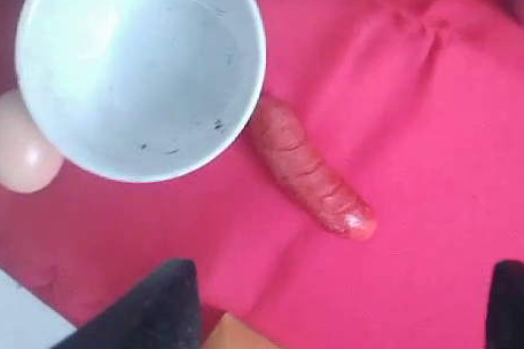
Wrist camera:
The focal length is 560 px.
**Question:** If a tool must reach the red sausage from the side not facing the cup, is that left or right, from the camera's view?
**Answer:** right

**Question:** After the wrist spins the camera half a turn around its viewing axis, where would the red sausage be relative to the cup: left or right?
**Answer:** left

